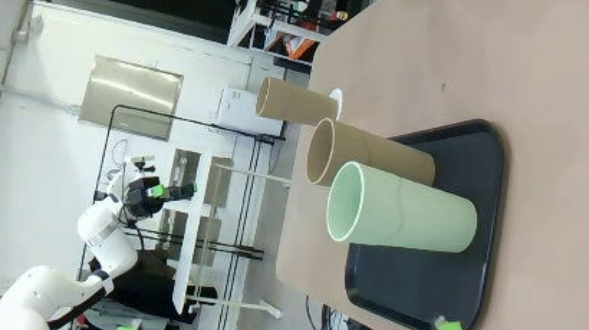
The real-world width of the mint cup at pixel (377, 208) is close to 0.070 m.
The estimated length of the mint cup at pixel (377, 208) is 0.176 m.
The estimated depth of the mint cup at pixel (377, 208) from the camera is 0.510 m.
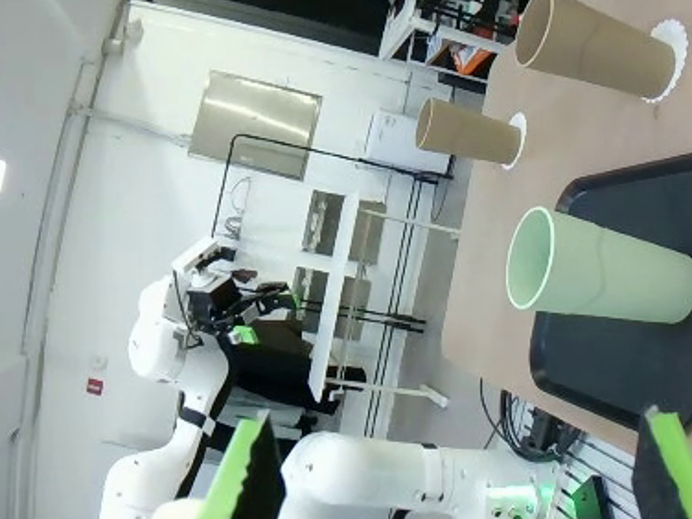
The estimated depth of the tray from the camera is 0.664 m.
